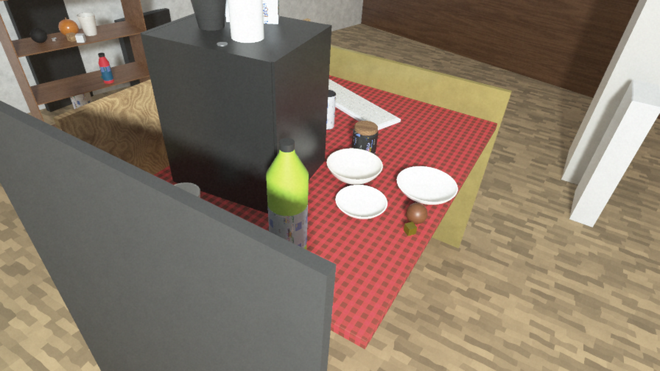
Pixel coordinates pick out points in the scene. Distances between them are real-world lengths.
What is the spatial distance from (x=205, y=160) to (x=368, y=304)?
559mm

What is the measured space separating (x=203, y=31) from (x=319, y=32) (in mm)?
276

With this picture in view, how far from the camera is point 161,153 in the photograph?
4.440ft

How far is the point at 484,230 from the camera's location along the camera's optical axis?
83.31 inches

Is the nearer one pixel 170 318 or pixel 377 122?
pixel 170 318

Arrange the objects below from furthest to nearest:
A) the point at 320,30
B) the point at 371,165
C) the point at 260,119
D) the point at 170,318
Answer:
the point at 371,165, the point at 320,30, the point at 260,119, the point at 170,318

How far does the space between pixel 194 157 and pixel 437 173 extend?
70.2 centimetres

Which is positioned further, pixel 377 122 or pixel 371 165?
pixel 377 122

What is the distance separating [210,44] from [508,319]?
4.981ft

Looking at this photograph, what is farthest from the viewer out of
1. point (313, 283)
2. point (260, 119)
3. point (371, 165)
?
point (371, 165)

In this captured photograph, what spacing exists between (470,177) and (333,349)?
898mm

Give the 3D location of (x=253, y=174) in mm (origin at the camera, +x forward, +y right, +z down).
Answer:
(1057, -195, -27)

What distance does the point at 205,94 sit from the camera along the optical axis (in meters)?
0.973

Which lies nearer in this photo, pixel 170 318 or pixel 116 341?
pixel 170 318

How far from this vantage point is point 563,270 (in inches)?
75.67

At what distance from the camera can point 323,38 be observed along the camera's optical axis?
1.050 meters

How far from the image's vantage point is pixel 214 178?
3.691ft

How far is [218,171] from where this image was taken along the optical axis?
1.104 m

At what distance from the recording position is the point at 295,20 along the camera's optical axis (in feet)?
3.601

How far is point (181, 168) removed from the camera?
1.158m

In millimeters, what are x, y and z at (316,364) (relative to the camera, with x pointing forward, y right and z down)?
(554, -18, 238)

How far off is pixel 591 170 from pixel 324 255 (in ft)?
5.866

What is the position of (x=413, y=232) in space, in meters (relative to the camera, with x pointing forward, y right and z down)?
(1.076, 0.216, 0.123)
